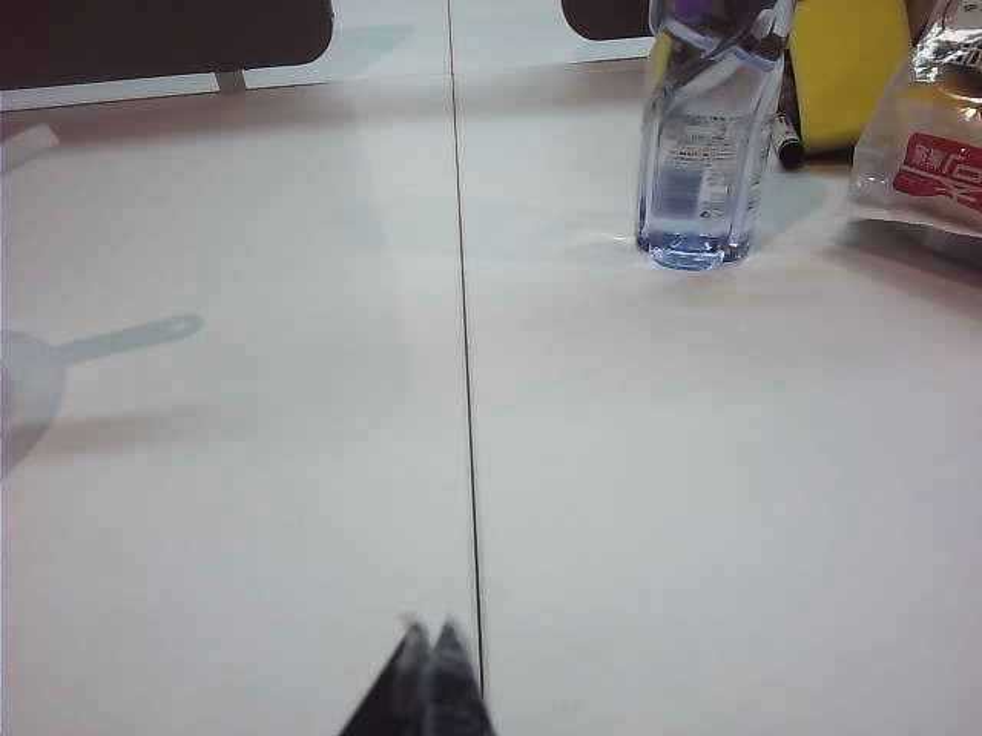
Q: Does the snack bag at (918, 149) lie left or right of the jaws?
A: Right
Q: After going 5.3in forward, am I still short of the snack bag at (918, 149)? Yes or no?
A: Yes
